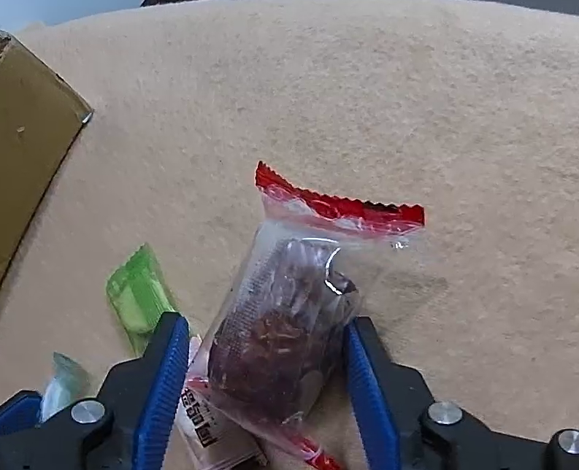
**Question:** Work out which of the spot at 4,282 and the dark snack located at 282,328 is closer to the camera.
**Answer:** The closer one is the dark snack located at 282,328.

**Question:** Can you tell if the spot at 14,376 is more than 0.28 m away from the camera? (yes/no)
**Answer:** No

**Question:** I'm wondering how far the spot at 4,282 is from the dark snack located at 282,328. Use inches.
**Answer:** ~6.7 in

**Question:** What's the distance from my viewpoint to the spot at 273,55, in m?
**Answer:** Somewhere near 0.182 m.

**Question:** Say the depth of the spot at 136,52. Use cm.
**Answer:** Around 22.5 cm.

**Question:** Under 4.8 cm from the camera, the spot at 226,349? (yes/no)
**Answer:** No

